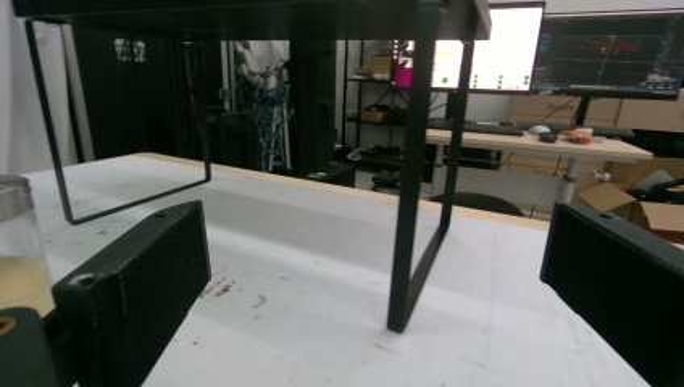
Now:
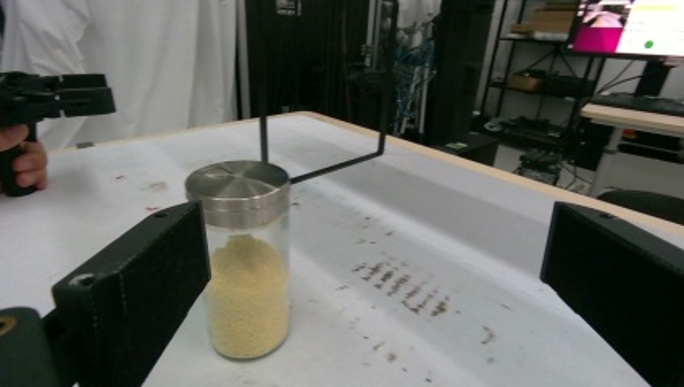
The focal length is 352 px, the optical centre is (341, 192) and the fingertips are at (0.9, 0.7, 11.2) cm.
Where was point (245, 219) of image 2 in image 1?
out of view
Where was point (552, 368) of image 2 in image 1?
[306, 312]
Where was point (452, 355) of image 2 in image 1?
[224, 321]
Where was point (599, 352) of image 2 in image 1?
[346, 294]
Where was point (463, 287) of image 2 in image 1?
[251, 271]
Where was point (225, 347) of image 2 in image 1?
out of view
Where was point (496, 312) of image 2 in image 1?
[273, 283]
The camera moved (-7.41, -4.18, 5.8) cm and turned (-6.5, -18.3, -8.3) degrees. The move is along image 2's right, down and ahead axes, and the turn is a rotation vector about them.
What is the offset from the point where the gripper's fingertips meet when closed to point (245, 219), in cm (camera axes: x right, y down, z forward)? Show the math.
Match in image 1: out of view, so can't triangulate
Depth ≈ 15.3 cm
Right of the camera = (x - centre x) · depth / focal length = (245 - 341) · 15.3 / 352 = -4.2 cm
Down from the camera = (y - centre y) · depth / focal length = (219 - 192) · 15.3 / 352 = 1.2 cm
Offset = (right, down, depth) - fingertips = (-4.2, 1.2, 15.3) - (0.9, 0.7, 11.2) = (-5.1, 0.5, 4.1) cm
Between the fingers? no
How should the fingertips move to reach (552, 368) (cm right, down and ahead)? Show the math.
Match in image 1: (306, 312)
Lens distortion: small
Corrected for the turn = (306, 312) rotated by (6.5, 18.3, 8.3) degrees = (405, 272)
Parallax in x = 405 - 552 = -147 px
Pixels from centre = 405 - 341 = 64 px
Depth = (focal length · move right - pixels from centre · move ahead) / parallax = (352 · (-7.41) - 64 · 5.8) / (-147) = (-2608.32 - 371.2) / (-147) = -2979.52 / (-147) = 20.3 cm
Right of the camera ≈ 12.3 cm
Down from the camera ≈ 10.3 cm
Offset = (right, down, depth) - fingertips = (12.3, 10.3, 20.3) - (0.9, 0.7, 11.2) = (11.4, 9.6, 9.1) cm
Between the fingers? no
